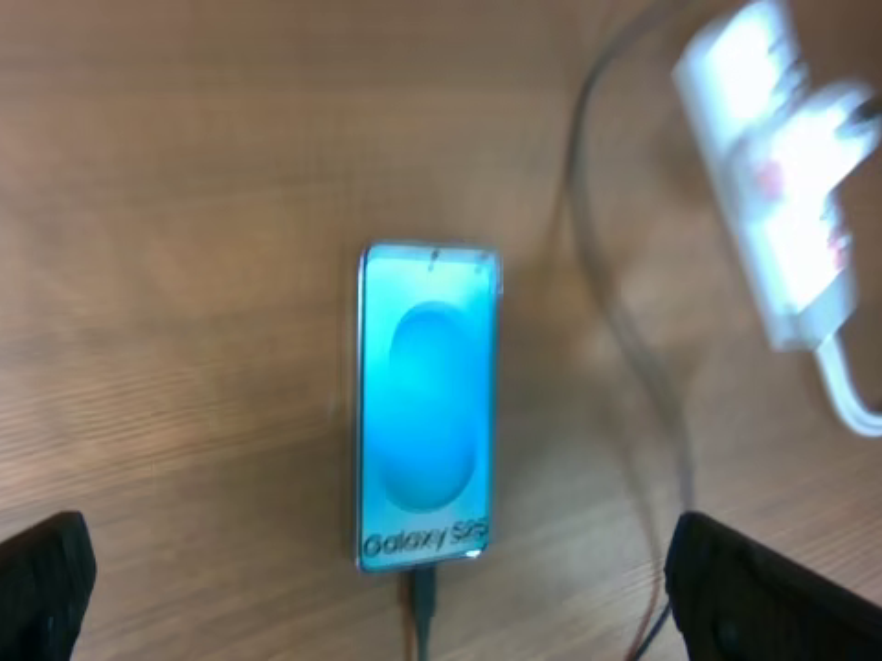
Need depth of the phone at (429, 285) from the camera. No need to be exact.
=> 27 cm
